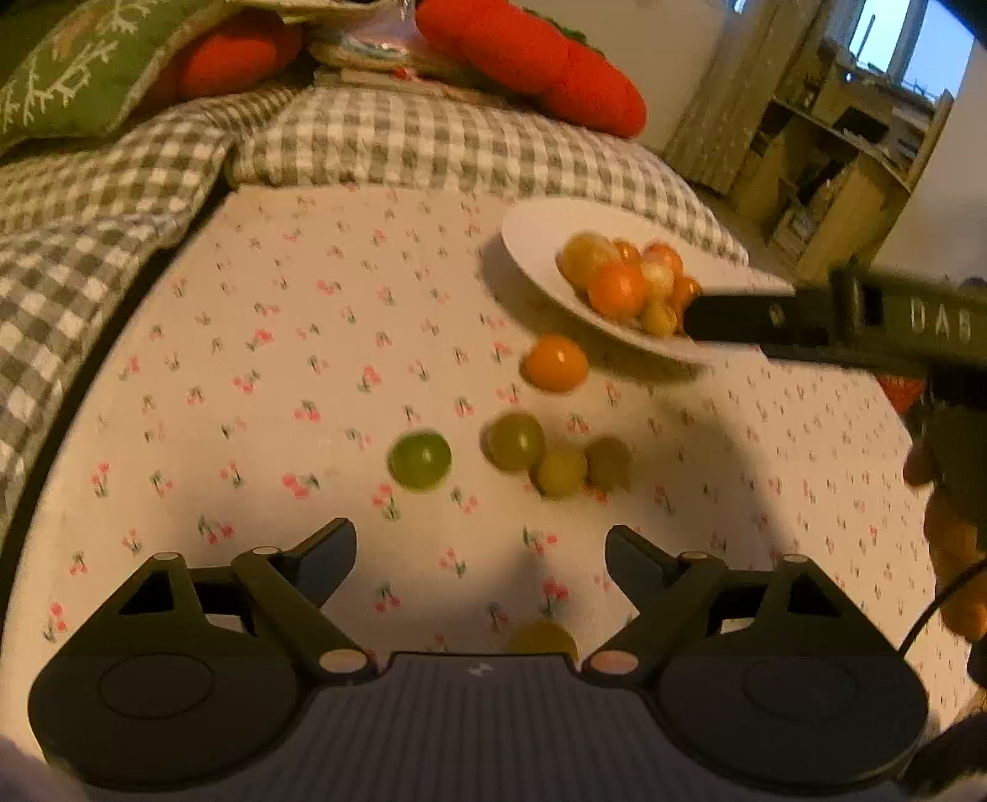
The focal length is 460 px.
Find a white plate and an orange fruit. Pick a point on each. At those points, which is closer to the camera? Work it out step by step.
White plate: pixel (537, 246), depth ~ 32.7 cm
Orange fruit: pixel (556, 363), depth ~ 25.8 cm
Comparison: 25.8 < 32.7
Closer: orange fruit
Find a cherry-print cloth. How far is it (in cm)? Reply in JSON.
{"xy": [260, 382], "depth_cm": 23.1}
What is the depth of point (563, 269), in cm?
32.5
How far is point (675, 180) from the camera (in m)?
0.47
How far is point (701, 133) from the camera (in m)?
1.71
